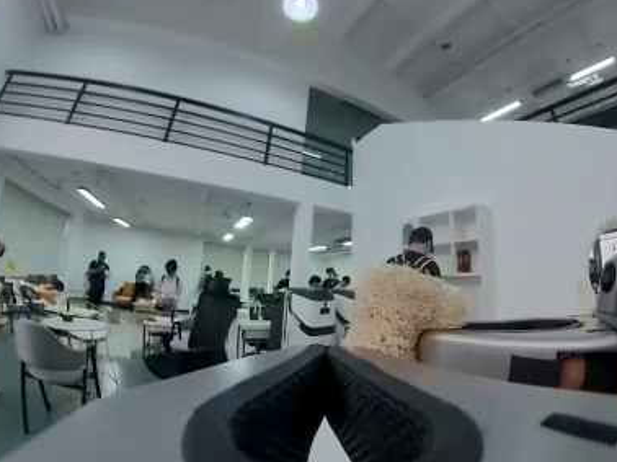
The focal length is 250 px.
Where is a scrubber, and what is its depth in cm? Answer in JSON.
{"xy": [408, 309], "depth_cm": 13.4}
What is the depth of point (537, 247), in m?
1.634
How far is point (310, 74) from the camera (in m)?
4.155
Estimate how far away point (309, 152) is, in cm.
414.6
